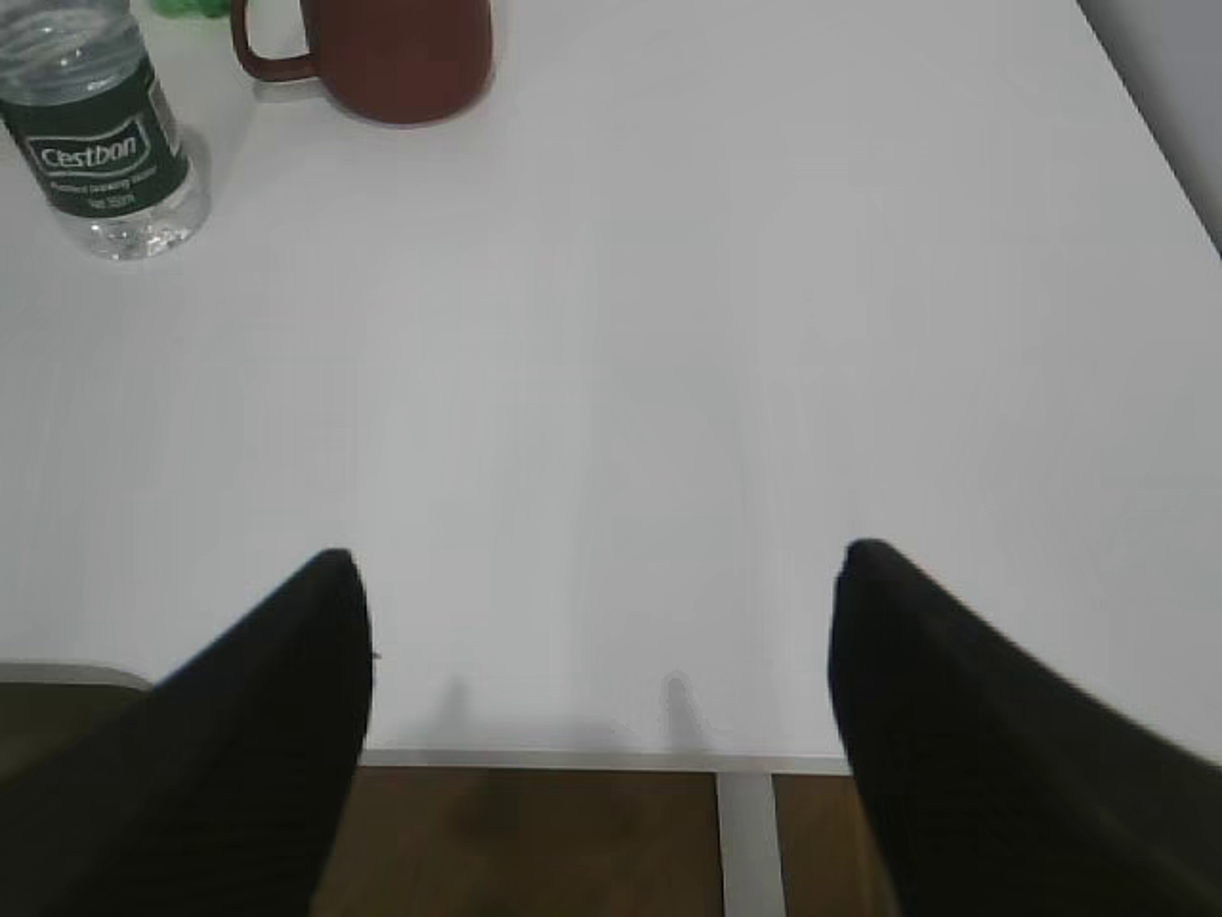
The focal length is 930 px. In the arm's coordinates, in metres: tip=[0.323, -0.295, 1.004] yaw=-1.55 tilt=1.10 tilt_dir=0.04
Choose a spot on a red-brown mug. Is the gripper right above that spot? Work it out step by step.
Red-brown mug: at (401, 62)
Spot straight below the gripper: (626, 910)
Gap right in the image ≈ -0.086 m
Gap up in the image ≈ 0.323 m
Image right, in the arm's axes = (cos(yaw), sin(yaw)) = (cos(-1.55), sin(-1.55)) = (0.021, -1.000)
Image up, in the arm's axes = (-sin(yaw), cos(yaw)) = (1.000, 0.021)
Move = gap right · image right + gap up · image up = -0.086 · (0.021, -1.000) + 0.323 · (1.000, 0.021) = (0.321, 0.093) m
Target = tip + move = (0.323, -0.295) + (0.321, 0.093) = (0.644, -0.202) m
Length of the move = √(0.321² + 0.093²) = 0.334 m
Lined up (within 0.02 m)? 0.334 ≥ 0.02, so no
